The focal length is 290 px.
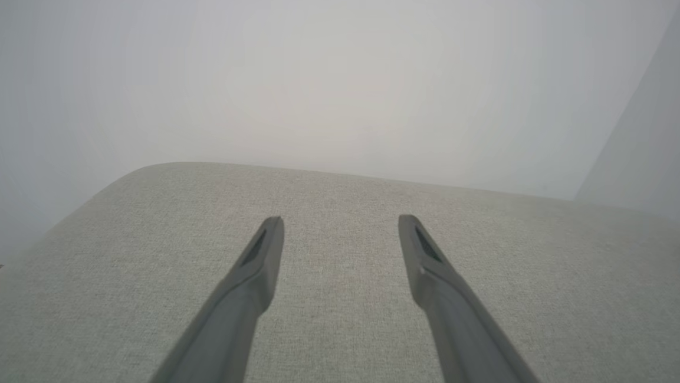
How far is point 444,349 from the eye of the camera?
0.066 meters

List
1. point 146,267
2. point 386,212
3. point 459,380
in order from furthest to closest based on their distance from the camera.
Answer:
point 386,212, point 146,267, point 459,380

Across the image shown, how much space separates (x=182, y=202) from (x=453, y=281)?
0.389m

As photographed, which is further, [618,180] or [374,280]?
[618,180]

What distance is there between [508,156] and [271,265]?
0.750 m

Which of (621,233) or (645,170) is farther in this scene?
(645,170)

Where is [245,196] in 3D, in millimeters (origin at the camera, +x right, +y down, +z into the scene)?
(-132, 7, 402)

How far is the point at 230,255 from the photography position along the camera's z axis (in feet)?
0.979

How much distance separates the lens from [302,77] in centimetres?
58.1

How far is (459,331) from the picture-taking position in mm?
64

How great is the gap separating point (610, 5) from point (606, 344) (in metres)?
0.661

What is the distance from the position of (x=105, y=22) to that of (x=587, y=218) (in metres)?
0.922

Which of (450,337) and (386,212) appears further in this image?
(386,212)

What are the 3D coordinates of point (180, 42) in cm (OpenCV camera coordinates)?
(-31.0, -28.8, 53.6)

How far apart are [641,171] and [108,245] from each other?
1156 mm

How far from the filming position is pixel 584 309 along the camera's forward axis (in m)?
0.282

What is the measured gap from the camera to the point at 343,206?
0.397 metres

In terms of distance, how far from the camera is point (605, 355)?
24.3 cm

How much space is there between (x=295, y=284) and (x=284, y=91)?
0.443 m

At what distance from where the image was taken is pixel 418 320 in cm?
25.4

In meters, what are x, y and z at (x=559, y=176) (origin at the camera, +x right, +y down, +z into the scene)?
(0.574, -0.038, 0.726)

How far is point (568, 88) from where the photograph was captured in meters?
0.611

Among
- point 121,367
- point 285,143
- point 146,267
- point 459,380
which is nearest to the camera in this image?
point 459,380
